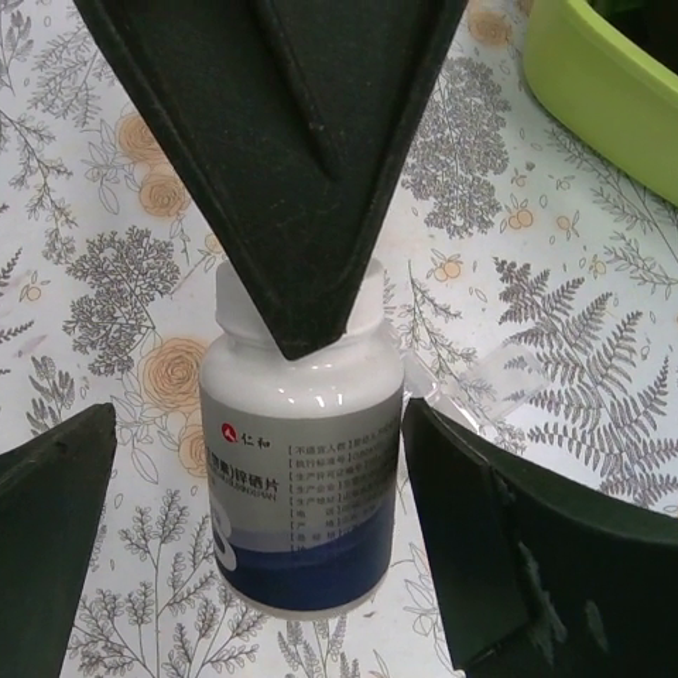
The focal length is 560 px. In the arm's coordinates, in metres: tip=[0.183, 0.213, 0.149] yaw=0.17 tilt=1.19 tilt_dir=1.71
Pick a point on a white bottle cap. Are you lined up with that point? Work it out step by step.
White bottle cap: at (240, 318)
Where the gripper would land if lowered vertically: (259, 416)
Gap right in the picture ≈ -0.006 m
Gap up in the picture ≈ 0.013 m
Picture right, in the arm's axes = (cos(yaw), sin(yaw)) = (cos(0.17), sin(0.17)) = (0.986, 0.169)
Picture up, in the arm's axes = (-sin(yaw), cos(yaw)) = (-0.169, 0.986)
Move = gap right × picture right + gap up × picture up = -0.006 × (0.986, 0.169) + 0.013 × (-0.169, 0.986) = (-0.008, 0.012) m
New position = tip + move = (0.183, 0.213) + (-0.008, 0.012) = (0.175, 0.225) m
Length of the move = √((-0.008)² + 0.012²) = 0.014 m
Lined up (within 0.02 m)? 0.014 < 0.02, so yes
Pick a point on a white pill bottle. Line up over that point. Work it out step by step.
White pill bottle: at (300, 431)
Where the gripper would land if lowered vertically: (259, 416)
Gap right in the picture ≈ 0.007 m
Gap up in the picture ≈ -0.009 m
Picture right, in the arm's axes = (cos(yaw), sin(yaw)) = (cos(0.17), sin(0.17)) = (0.986, 0.169)
Picture up, in the arm's axes = (-sin(yaw), cos(yaw)) = (-0.169, 0.986)
Move = gap right × picture right + gap up × picture up = 0.007 × (0.986, 0.169) + (-0.009) × (-0.169, 0.986) = (0.008, -0.008) m
New position = tip + move = (0.183, 0.213) + (0.008, -0.008) = (0.191, 0.205) m
Length of the move = √(0.008² + (-0.008)²) = 0.011 m
Already lined up (within 0.02 m)? 0.011 < 0.02, so yes
